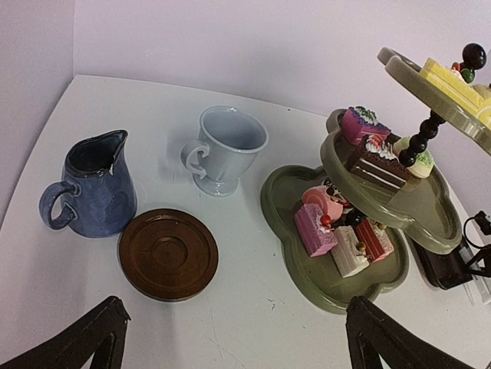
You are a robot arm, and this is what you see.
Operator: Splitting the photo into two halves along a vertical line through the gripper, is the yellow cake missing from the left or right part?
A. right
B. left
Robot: B.
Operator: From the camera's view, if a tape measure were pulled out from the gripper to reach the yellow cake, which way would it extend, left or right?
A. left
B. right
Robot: B.
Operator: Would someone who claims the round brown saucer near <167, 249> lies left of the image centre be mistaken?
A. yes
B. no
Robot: B.
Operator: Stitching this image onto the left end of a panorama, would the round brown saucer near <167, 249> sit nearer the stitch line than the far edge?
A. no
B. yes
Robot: A.
